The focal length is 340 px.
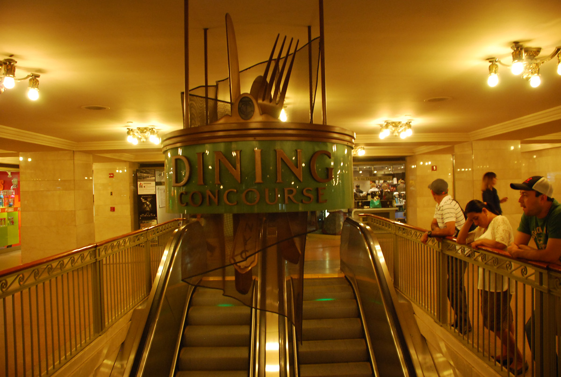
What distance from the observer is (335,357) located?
13.3 feet

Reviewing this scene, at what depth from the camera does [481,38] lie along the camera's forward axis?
3.21m

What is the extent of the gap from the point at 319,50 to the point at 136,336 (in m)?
3.45

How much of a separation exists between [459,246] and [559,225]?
116cm

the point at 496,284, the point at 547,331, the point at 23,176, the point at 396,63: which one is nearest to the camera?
the point at 547,331

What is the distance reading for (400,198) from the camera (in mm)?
13250

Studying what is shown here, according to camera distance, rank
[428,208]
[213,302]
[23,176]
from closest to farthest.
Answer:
[213,302] → [23,176] → [428,208]

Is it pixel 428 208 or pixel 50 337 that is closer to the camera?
pixel 50 337

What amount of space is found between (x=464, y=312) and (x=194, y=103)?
3.93 metres

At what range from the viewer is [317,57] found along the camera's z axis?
1.21 m

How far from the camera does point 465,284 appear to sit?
17.7ft

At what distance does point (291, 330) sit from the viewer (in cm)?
413

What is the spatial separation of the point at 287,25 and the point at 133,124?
16.7ft

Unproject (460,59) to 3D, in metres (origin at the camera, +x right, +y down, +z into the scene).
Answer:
(2.00, -1.44, 3.74)

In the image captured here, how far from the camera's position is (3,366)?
343cm

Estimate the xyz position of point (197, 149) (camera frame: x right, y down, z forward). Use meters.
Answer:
(-0.21, -0.10, 0.86)

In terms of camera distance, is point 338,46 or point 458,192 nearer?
point 338,46

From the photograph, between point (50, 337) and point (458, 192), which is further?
point (458, 192)

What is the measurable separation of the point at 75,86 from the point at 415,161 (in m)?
11.2

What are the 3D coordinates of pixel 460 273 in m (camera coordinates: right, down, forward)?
(2.02, 0.96, 3.79)

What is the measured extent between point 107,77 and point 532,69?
4783 mm

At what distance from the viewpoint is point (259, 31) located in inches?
120

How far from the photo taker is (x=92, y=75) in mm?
3938
